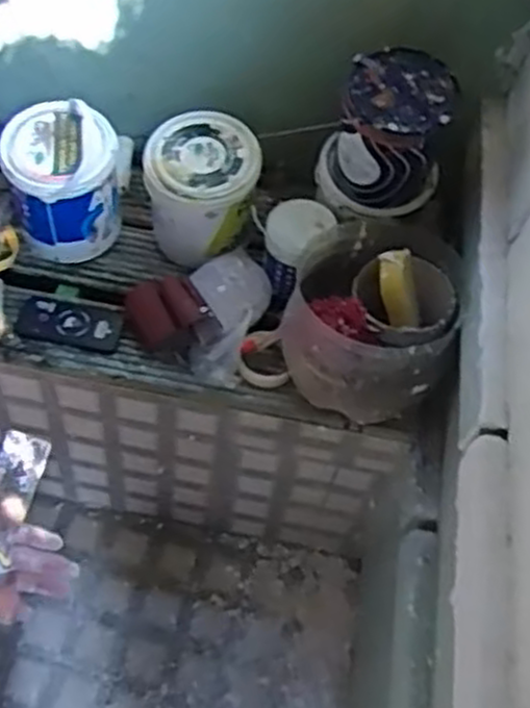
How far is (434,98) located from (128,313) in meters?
0.552

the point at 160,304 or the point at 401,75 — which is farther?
the point at 160,304

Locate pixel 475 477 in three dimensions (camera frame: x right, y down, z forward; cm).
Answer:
(24.8, 14.6, 98.2)

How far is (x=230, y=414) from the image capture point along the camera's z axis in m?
1.272

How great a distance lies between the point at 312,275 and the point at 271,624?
73.1cm

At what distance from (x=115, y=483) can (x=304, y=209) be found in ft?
2.134

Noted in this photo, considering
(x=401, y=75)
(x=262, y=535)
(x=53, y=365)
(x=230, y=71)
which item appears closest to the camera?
(x=401, y=75)

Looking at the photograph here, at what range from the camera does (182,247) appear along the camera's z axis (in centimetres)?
130.8

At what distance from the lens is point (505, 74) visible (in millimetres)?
1261

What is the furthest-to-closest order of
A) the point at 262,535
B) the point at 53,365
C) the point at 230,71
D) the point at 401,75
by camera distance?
the point at 262,535, the point at 230,71, the point at 53,365, the point at 401,75

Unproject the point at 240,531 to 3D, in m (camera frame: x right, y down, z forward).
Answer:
(-0.052, 0.360, 1.649)

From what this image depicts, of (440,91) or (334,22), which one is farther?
(334,22)

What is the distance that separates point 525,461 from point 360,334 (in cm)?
30.0

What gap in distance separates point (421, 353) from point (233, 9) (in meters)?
0.614

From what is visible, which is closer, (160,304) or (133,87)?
(160,304)

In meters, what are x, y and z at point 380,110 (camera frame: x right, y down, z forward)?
(0.155, -0.328, 1.105)

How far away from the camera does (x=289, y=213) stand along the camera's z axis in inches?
49.48

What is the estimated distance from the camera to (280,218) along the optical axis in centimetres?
124.6

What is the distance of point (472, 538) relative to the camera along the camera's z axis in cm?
95.0

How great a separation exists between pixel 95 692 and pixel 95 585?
0.633 ft

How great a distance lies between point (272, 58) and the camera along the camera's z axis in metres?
1.351

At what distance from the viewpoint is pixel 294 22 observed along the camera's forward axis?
1283 millimetres

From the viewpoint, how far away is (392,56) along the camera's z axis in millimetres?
1123
